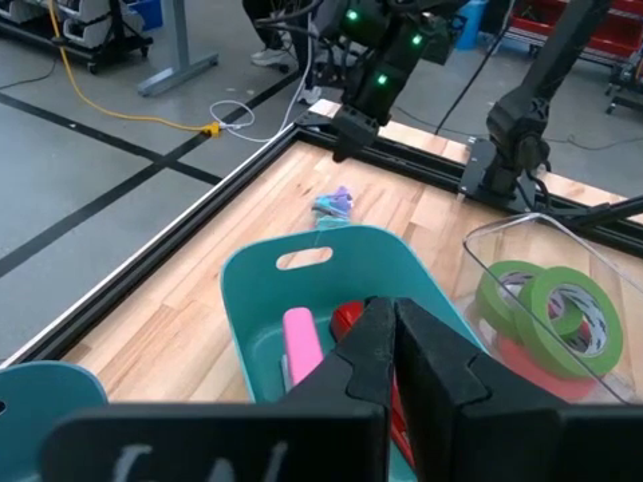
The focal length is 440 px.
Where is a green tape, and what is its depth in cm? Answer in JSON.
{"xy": [564, 280], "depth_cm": 48.5}
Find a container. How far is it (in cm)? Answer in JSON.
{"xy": [642, 363], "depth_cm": 53.2}
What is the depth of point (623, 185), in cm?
264.9
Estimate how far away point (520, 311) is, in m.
0.463
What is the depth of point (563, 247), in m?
0.679
